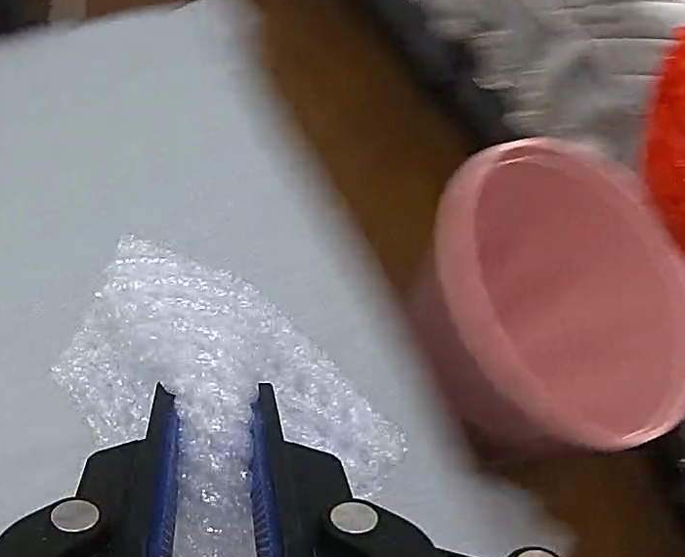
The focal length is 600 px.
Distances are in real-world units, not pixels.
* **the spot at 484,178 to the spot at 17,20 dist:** 34 cm.
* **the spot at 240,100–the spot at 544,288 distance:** 38 cm.
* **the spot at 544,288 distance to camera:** 59 cm.
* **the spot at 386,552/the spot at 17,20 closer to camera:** The spot at 386,552.
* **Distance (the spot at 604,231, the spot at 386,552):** 51 cm.
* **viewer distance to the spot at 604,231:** 52 cm.
